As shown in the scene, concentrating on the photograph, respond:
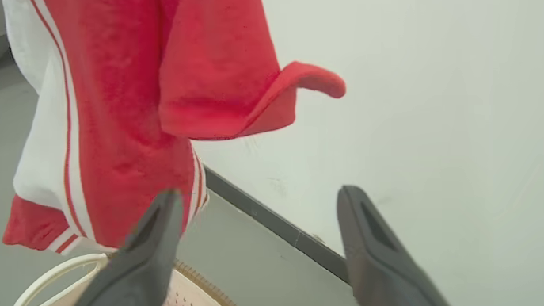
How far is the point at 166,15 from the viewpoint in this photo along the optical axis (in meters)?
0.148

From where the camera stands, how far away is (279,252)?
0.693 m

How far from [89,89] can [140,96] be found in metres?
0.022

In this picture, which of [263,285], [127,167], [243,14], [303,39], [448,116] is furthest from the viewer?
[263,285]

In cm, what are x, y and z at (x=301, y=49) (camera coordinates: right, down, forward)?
(3.9, -13.9, 54.0)

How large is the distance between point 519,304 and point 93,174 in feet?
1.657

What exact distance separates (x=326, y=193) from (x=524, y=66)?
0.292 metres

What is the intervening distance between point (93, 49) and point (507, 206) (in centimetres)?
44.9

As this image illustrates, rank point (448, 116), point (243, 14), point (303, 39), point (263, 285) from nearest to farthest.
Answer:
point (243, 14) → point (448, 116) → point (303, 39) → point (263, 285)

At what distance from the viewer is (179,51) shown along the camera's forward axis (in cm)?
13.6

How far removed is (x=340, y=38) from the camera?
501 millimetres

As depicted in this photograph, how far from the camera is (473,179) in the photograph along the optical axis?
453 millimetres

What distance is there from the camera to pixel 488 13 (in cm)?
39.8

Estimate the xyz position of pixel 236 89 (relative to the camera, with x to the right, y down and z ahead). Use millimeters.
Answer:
(-12, -21, 134)

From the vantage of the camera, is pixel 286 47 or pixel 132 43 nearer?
pixel 132 43

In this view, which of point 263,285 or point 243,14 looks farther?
point 263,285

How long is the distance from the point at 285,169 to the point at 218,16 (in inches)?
19.81

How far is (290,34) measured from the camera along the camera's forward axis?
1.783 ft

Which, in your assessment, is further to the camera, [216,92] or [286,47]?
[286,47]

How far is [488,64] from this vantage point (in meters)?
0.411

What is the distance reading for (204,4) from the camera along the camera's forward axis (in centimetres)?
13.2

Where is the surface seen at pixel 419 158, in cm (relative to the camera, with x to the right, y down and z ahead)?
(17.8, 0.7, 48.6)

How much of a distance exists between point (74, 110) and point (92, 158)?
0.023 metres
